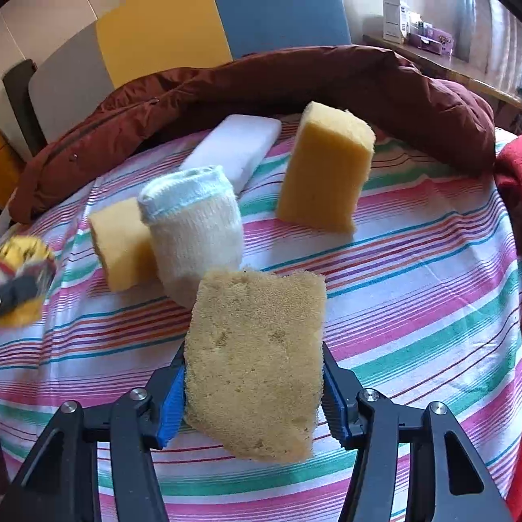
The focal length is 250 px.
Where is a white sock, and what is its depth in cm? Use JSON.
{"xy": [194, 229], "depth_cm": 11.5}
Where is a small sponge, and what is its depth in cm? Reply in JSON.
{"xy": [119, 245], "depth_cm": 12.7}
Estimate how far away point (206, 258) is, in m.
0.12
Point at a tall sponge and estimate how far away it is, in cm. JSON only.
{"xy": [324, 169], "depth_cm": 12.2}
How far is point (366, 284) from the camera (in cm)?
14.4
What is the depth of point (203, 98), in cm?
21.5
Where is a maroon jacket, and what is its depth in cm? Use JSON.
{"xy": [294, 84], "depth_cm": 18.9}
